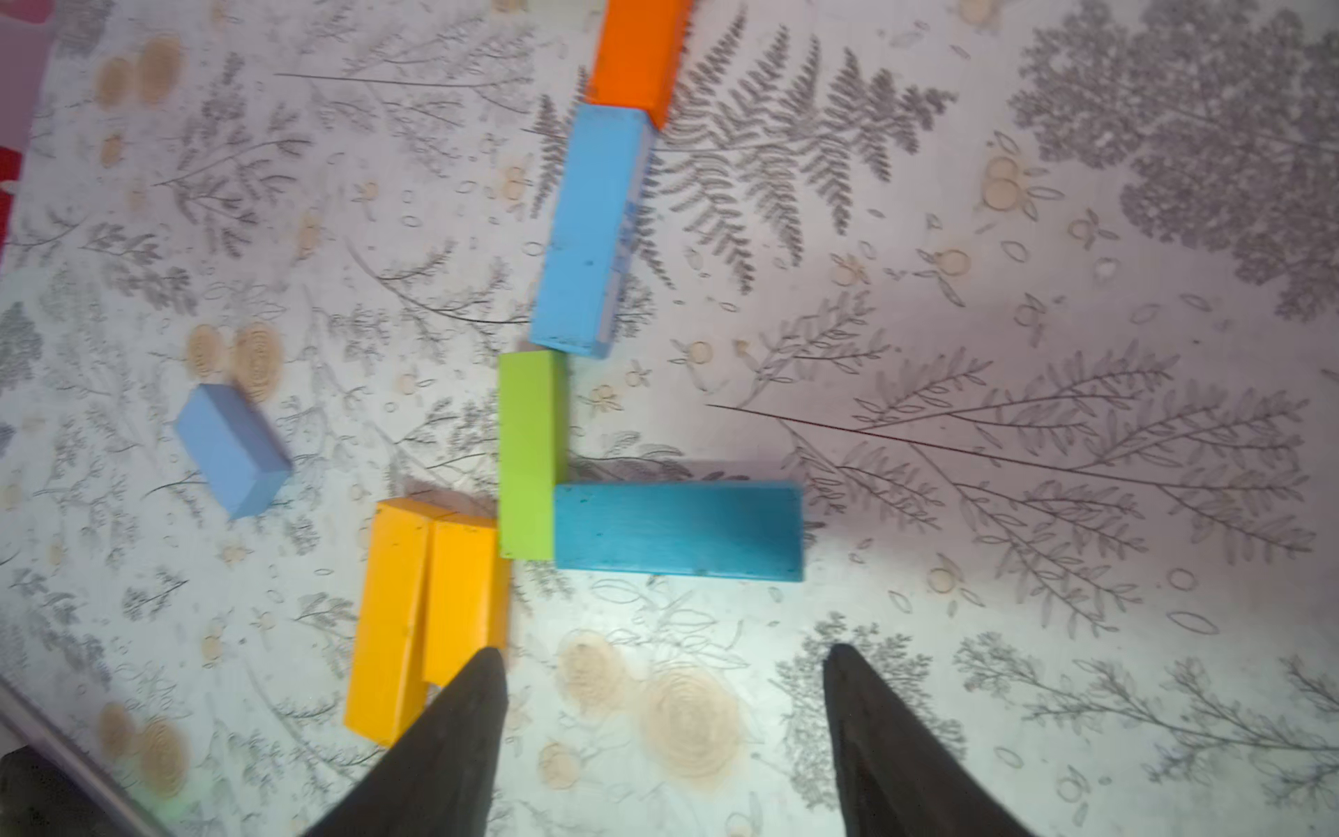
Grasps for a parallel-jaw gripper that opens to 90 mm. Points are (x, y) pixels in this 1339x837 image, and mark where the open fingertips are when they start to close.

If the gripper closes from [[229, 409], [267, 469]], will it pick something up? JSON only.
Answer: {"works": false, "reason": "too_narrow"}

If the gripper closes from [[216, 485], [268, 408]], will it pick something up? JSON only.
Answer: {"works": true}

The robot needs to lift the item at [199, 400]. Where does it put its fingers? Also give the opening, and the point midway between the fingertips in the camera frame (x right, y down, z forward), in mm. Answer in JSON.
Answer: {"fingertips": [[215, 375], [282, 509]], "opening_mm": 79, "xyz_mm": [-207, 14, 236]}

